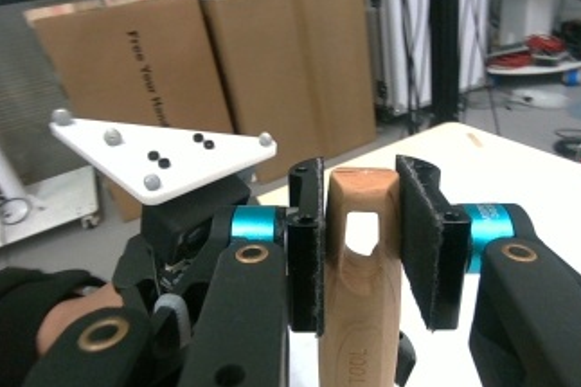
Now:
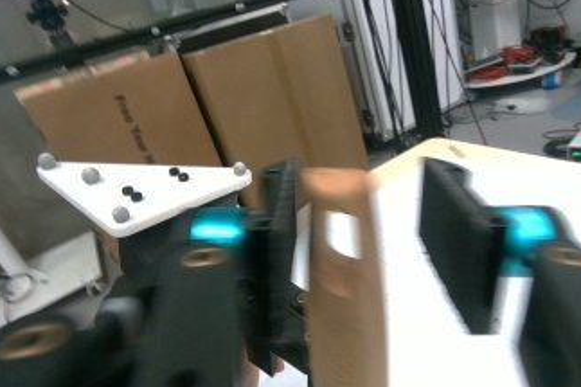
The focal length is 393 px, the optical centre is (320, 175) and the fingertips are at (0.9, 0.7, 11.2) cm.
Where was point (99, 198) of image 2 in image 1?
[124, 162]
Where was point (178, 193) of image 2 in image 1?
[206, 162]
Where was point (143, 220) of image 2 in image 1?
[173, 190]
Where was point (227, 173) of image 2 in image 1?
[253, 144]
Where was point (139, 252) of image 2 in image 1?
[165, 220]
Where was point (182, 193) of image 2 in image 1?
[209, 162]
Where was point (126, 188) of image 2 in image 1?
[152, 153]
